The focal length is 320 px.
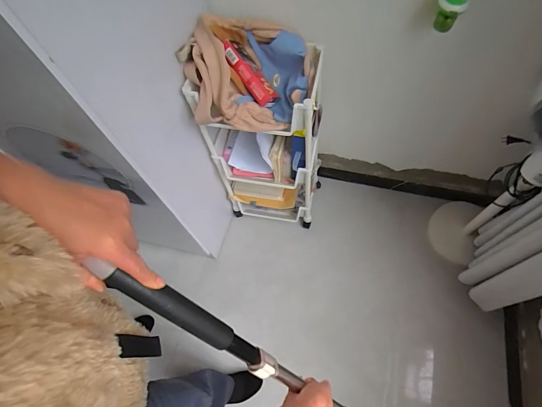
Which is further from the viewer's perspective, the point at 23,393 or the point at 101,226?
the point at 101,226

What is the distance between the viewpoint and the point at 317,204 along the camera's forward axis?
1431 mm

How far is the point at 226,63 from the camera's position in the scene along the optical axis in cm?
82.6

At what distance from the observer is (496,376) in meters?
1.094

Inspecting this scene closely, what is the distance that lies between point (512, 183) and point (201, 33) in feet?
3.302

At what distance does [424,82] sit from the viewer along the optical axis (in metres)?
1.034

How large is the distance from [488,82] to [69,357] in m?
1.177

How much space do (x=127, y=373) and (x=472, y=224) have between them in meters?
1.282

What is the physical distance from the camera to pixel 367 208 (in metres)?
1.443

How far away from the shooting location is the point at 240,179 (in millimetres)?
1124

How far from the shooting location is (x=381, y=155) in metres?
1.319

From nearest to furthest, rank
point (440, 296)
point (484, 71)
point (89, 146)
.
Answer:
point (89, 146) < point (484, 71) < point (440, 296)

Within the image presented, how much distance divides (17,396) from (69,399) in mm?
39

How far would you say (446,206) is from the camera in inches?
52.61

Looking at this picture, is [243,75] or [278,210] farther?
[278,210]

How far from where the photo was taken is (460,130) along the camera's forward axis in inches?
44.25

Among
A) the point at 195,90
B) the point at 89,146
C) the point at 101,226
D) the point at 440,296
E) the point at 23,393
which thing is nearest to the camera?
the point at 23,393

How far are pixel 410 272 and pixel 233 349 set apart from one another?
1.124 meters

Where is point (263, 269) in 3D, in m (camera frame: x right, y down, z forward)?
(-0.027, 0.270, 1.328)

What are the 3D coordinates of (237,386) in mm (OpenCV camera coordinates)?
(-111, 622, 1115)

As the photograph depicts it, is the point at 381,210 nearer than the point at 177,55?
No

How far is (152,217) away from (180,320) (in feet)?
2.169

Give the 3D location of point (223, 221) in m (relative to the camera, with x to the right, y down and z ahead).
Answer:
(-0.189, 0.073, 1.311)
